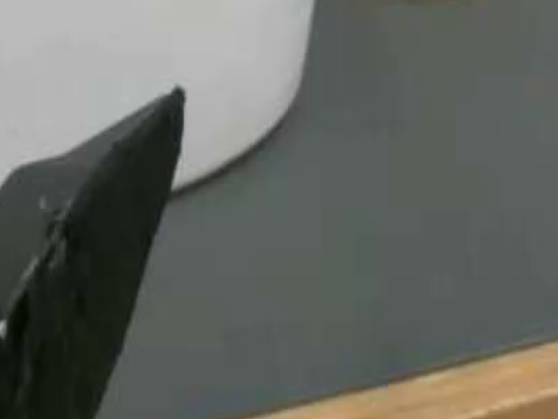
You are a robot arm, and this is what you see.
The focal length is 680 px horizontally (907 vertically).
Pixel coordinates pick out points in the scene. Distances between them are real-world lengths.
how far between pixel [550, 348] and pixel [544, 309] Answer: 1.3 cm
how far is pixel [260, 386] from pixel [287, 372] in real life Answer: 0.8 cm
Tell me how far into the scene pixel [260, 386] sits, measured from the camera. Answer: 18.3 cm
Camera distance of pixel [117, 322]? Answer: 10.9 cm
